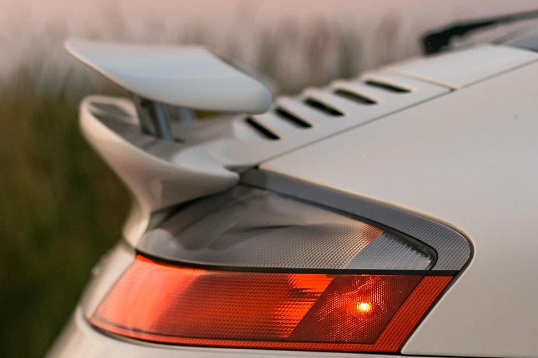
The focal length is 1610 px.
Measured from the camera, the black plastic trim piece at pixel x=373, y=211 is 6 feet away.
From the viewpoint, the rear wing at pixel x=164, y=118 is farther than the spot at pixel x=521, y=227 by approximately 1 foot.
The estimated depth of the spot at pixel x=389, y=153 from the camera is 6 feet.
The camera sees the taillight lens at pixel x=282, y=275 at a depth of 6 feet.
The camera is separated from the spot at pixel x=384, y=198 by 6 feet.
